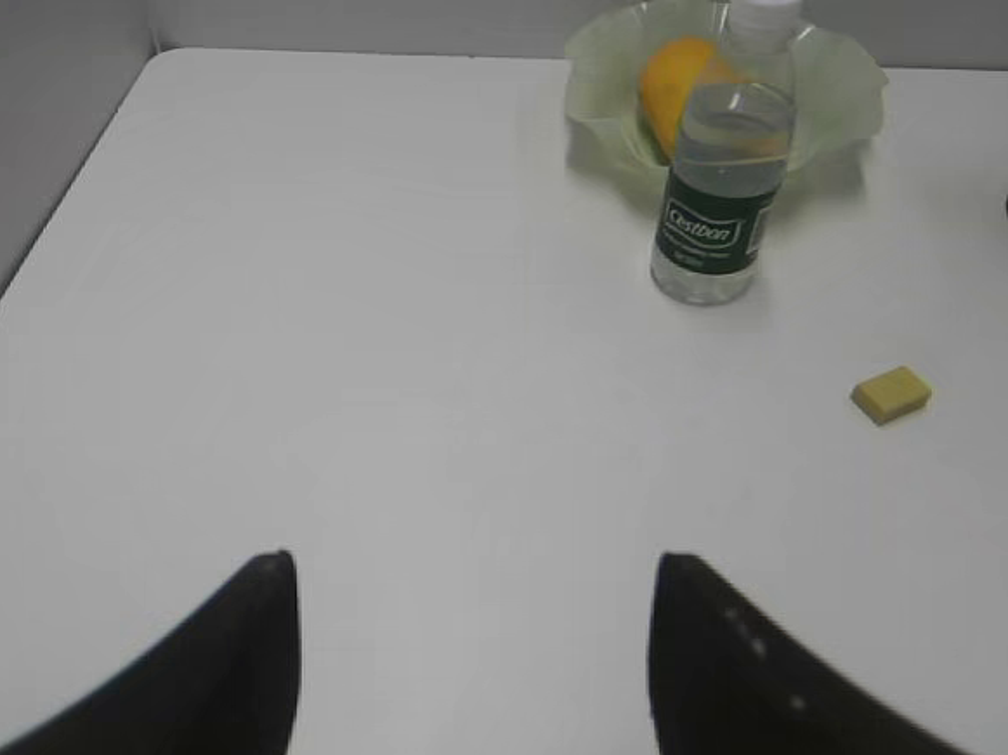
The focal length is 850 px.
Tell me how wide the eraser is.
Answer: 0.023 m
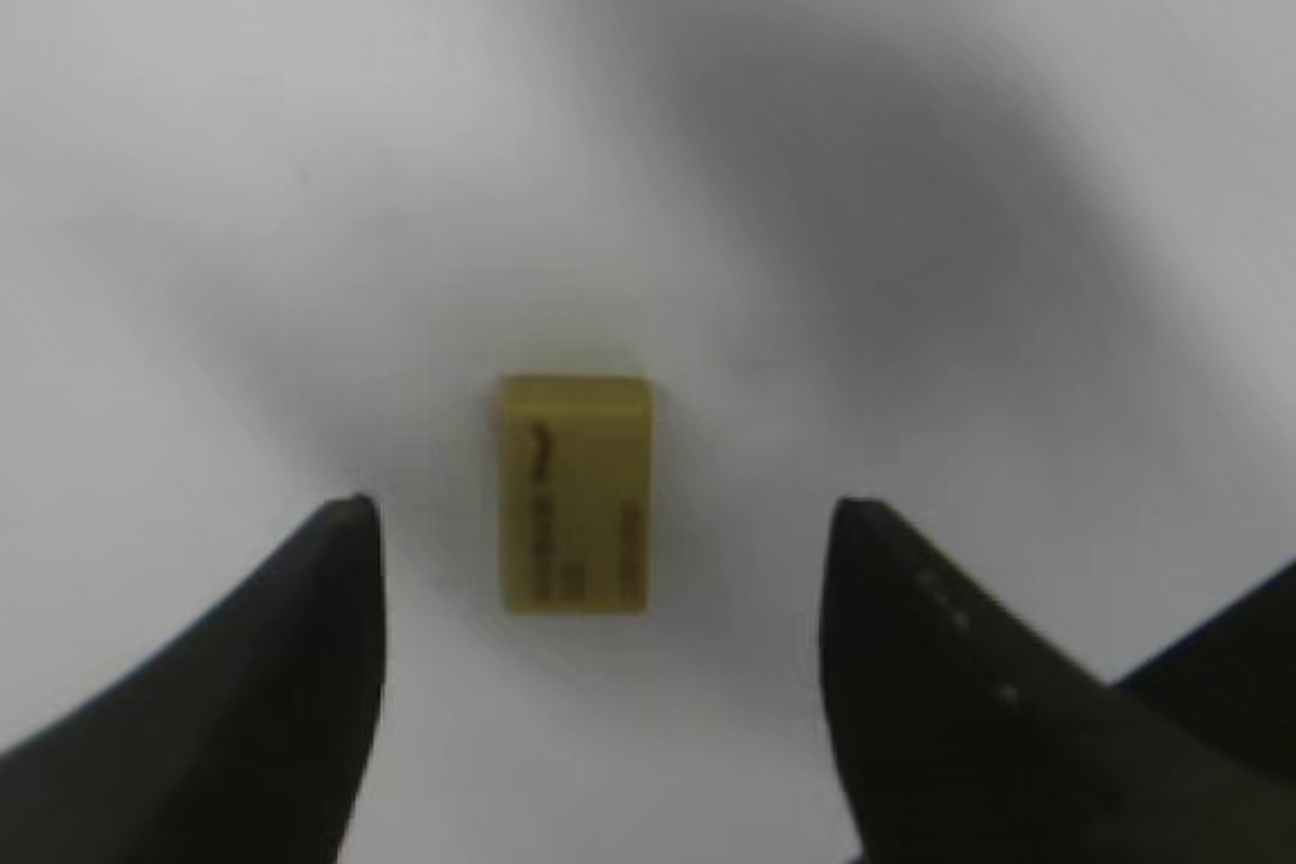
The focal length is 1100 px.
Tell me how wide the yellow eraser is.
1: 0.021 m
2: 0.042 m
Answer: 1
